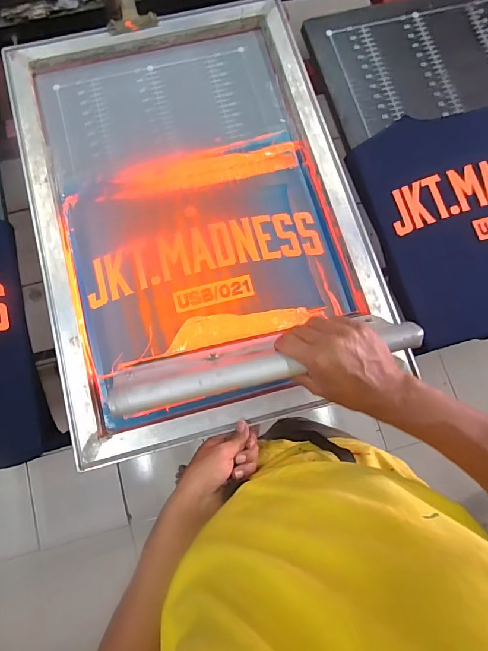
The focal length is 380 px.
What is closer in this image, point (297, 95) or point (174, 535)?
point (174, 535)

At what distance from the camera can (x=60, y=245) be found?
50.6cm

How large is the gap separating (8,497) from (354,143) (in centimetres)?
135.3

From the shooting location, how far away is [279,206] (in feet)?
1.95

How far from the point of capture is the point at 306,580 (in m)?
0.28

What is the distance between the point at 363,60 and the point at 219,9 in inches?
10.06

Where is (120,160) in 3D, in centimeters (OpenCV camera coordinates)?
(-19.6, -25.7, 55.5)

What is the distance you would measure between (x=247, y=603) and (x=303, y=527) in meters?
0.07

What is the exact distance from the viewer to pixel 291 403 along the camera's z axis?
51.7cm

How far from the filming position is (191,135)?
1.916 ft

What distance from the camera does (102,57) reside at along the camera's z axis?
1.905 ft

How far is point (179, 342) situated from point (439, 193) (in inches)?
18.37

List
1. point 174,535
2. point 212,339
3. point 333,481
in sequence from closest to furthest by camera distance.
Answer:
point 333,481 < point 174,535 < point 212,339

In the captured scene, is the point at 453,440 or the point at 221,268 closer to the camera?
the point at 453,440

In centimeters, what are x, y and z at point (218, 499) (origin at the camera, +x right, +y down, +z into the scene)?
(-3.4, 20.1, 44.6)

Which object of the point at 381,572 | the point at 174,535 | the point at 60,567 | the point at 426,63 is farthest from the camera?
the point at 60,567

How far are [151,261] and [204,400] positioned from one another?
0.22 metres

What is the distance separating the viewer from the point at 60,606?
112.7 cm

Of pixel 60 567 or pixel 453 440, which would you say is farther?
pixel 60 567

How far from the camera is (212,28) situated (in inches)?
23.65

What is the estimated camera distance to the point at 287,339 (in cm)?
43.2

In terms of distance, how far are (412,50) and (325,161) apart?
0.29 m

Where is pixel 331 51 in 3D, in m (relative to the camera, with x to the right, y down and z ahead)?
(0.141, -0.465, 0.653)
